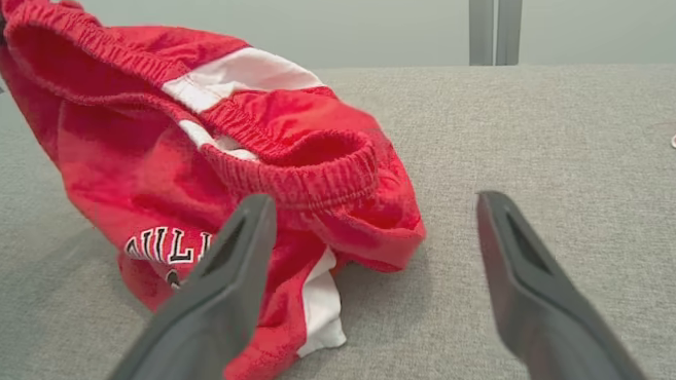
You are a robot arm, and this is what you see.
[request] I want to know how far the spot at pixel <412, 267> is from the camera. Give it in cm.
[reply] The depth is 26.4cm.
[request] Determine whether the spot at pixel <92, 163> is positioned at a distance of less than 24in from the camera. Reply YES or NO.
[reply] YES
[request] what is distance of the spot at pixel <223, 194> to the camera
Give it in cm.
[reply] Depth: 23.6cm.
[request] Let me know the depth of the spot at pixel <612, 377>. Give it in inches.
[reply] Approximately 2.6in.
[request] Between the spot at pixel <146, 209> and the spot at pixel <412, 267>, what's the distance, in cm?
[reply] 13.5cm or so.
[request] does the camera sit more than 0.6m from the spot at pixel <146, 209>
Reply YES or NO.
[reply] NO
